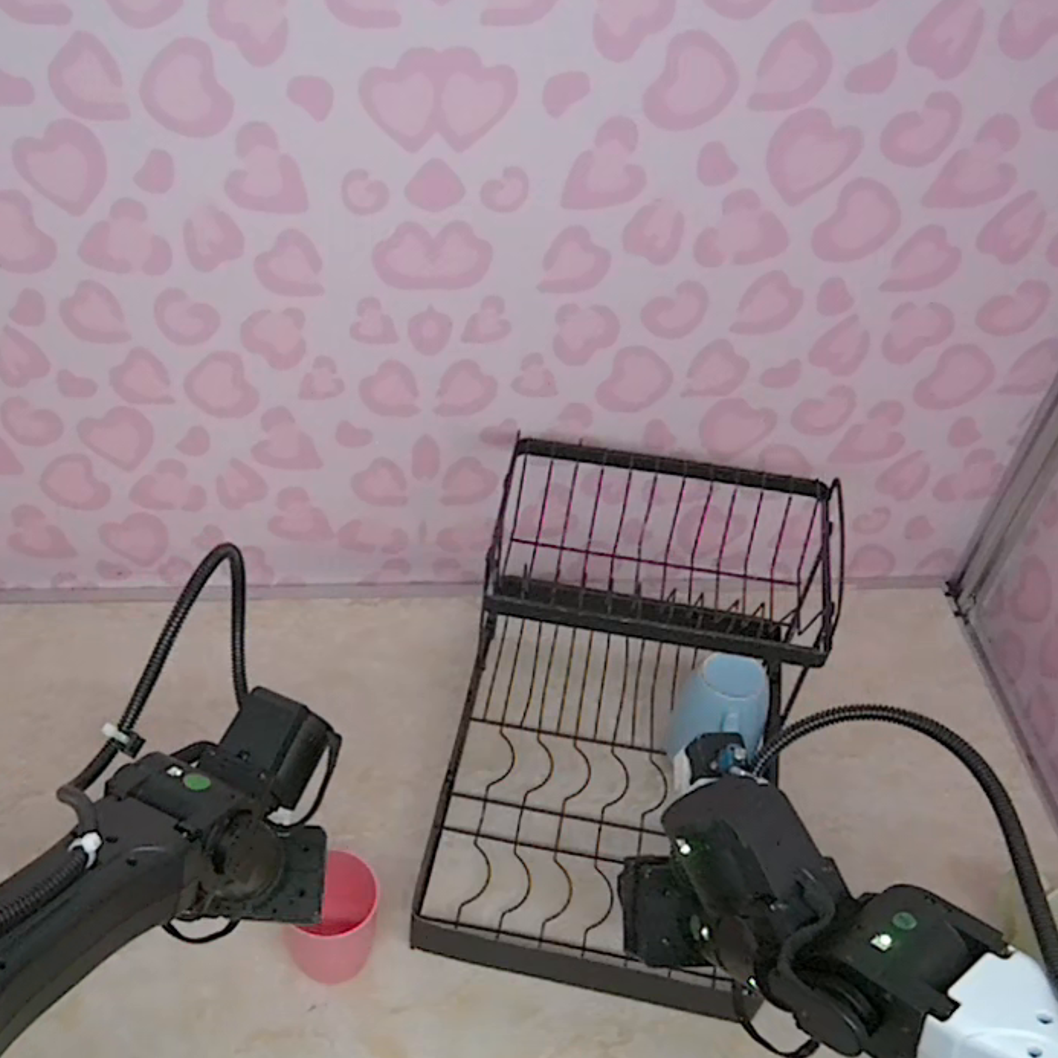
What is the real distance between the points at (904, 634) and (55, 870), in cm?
98.7
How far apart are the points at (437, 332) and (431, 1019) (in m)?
0.602
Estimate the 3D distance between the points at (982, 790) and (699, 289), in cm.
55.3
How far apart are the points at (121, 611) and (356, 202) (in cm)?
48.8
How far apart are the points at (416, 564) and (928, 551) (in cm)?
55.6
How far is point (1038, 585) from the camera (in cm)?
116.5
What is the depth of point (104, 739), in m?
0.713
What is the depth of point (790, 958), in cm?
58.9
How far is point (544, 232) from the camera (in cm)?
97.0
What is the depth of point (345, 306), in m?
1.019
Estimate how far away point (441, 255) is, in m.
0.983
